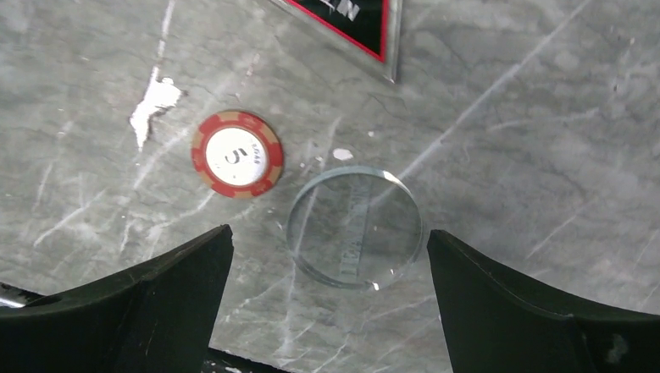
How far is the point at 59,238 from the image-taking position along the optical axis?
18.5 cm

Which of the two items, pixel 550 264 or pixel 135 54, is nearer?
pixel 135 54

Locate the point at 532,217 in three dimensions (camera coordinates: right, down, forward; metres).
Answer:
(0.096, 0.015, 0.171)

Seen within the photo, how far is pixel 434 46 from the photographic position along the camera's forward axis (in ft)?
0.474

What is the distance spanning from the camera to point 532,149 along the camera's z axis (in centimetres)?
15.8

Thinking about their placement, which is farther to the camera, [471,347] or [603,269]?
[603,269]

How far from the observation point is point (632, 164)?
0.521 feet

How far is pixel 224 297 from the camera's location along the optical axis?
0.640ft

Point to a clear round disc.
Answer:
(354, 227)

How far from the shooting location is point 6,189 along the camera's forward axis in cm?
17.6

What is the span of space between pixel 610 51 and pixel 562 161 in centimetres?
4.7

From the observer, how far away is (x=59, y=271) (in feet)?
0.632

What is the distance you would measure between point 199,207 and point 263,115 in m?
0.055

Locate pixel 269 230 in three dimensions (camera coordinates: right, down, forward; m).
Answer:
(-0.029, 0.021, 0.179)

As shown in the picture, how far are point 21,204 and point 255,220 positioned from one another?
112 millimetres

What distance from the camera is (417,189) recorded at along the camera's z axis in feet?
0.550

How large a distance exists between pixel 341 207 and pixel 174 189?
0.254 ft

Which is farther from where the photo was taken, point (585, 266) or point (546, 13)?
point (585, 266)
